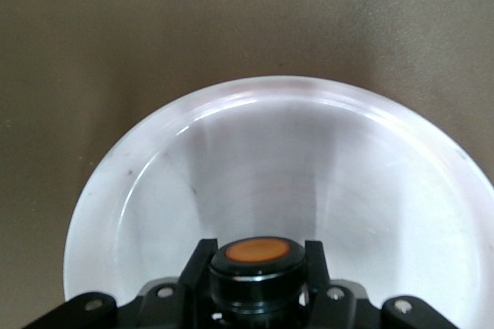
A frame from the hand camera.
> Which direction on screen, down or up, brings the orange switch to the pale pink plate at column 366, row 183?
up
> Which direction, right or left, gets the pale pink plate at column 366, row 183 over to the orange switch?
left
